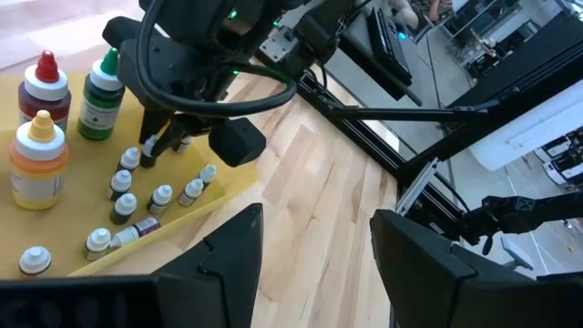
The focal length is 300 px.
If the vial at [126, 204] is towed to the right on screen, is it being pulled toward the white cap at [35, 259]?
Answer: no
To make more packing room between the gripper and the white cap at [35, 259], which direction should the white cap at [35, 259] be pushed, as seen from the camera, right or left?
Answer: left
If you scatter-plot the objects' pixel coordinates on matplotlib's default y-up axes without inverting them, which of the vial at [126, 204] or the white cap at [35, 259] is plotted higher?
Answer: the white cap
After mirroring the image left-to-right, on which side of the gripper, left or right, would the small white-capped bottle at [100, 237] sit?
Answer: right
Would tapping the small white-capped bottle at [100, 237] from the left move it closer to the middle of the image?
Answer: yes
